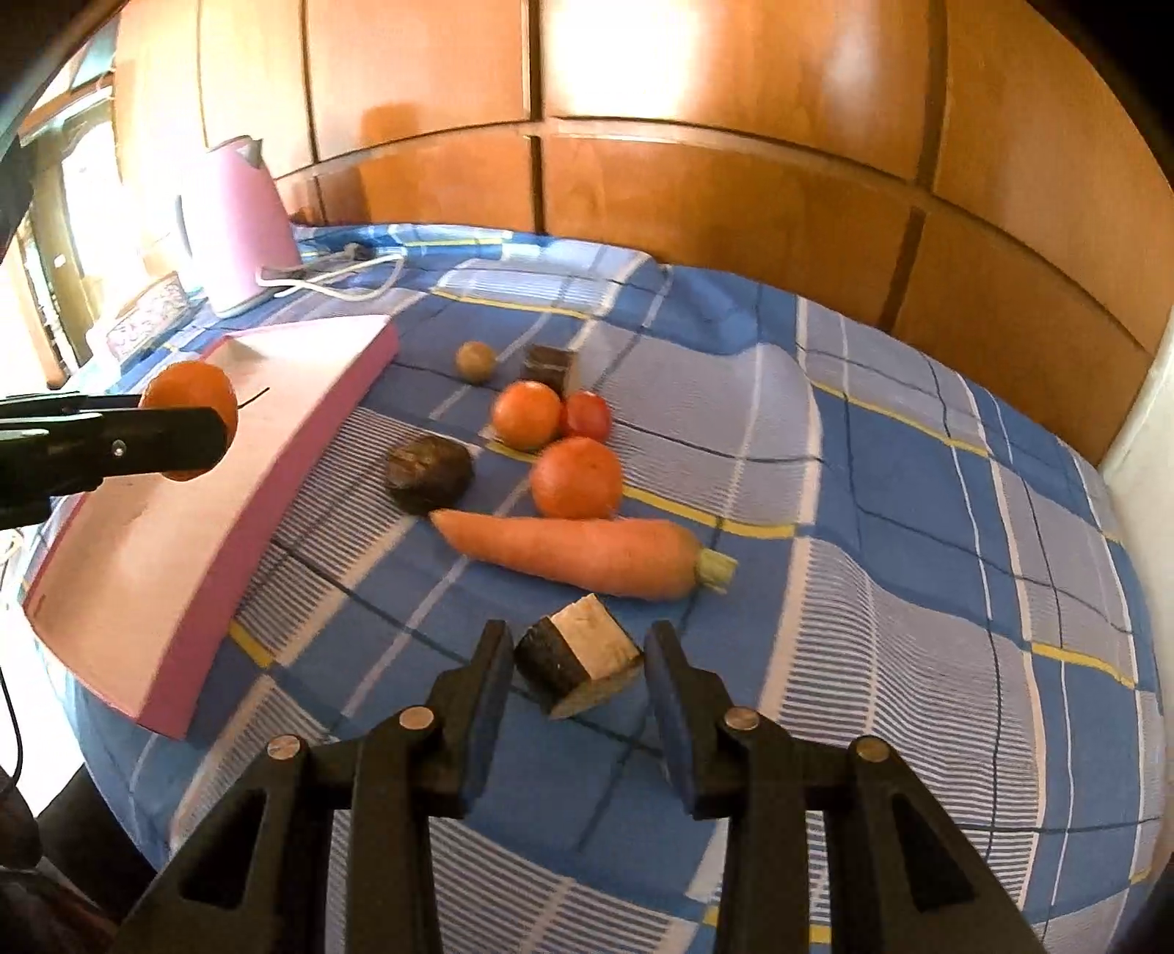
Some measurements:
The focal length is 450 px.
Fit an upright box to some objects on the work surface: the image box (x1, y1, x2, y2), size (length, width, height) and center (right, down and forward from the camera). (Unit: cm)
- orange carrot: [430, 509, 736, 600]; [11.6, 2.4, 2.4]; [-0.4, 3.2, 16.8] cm

